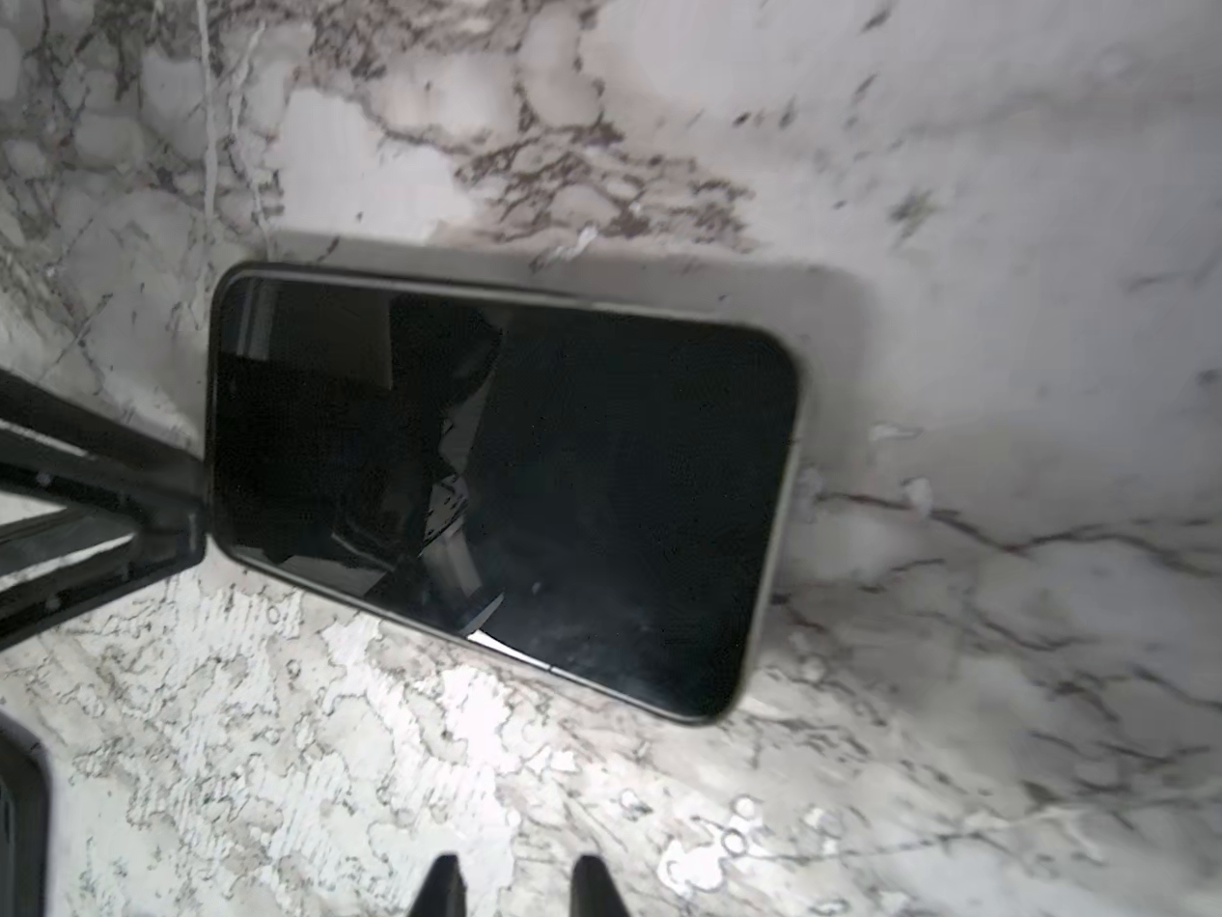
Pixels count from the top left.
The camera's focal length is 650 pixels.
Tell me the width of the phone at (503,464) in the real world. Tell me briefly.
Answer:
Around 7.2cm across.
